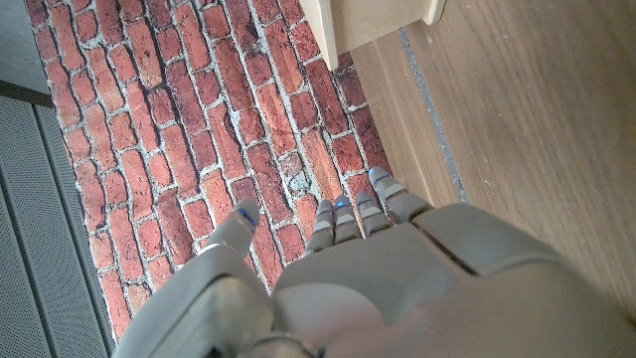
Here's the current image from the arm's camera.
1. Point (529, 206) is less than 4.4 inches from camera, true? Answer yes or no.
No.
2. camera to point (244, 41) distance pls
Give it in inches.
About 23.1 inches.
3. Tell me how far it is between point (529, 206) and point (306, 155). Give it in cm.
About 42.9 centimeters.
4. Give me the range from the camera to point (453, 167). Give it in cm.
About 27.1 centimeters.
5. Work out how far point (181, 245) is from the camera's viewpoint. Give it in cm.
About 57.4 centimeters.
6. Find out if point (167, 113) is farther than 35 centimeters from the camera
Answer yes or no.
Yes.
